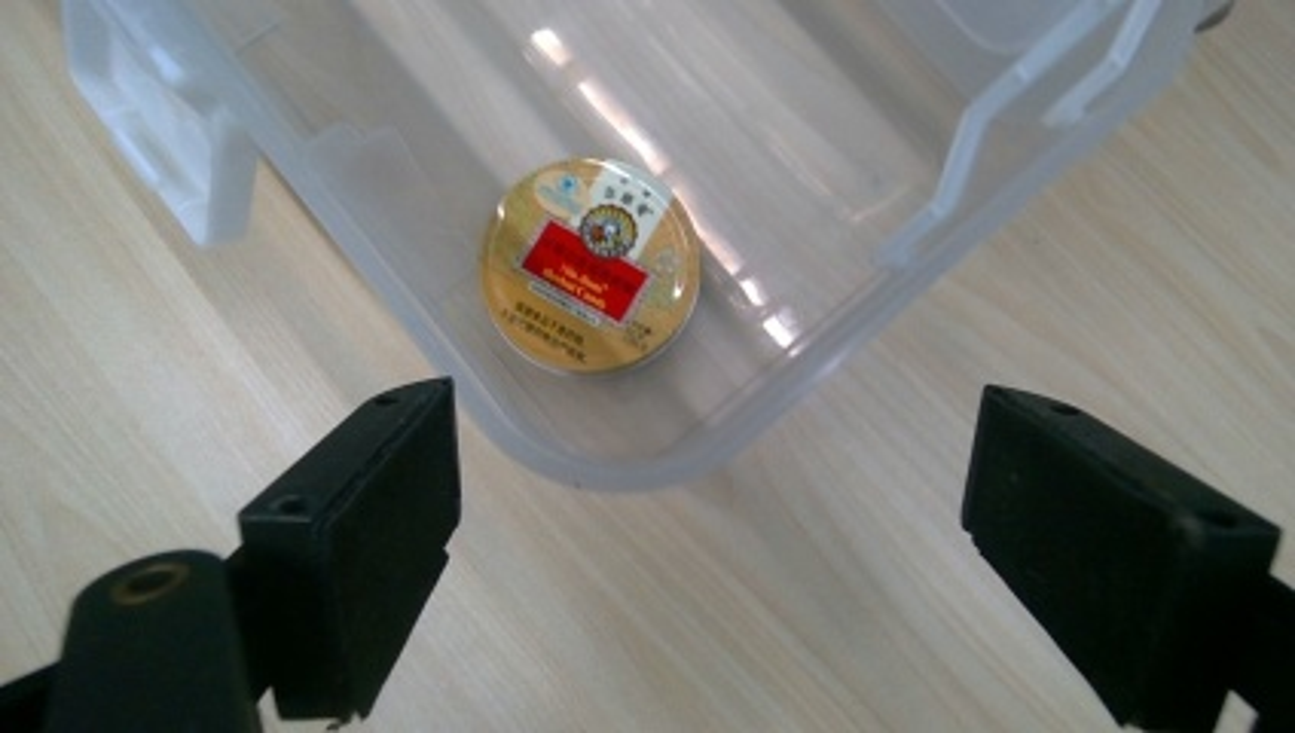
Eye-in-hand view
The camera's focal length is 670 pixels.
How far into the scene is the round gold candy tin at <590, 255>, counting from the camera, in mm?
Roughly 203mm.
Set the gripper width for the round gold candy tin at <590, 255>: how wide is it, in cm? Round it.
Probably around 7cm.
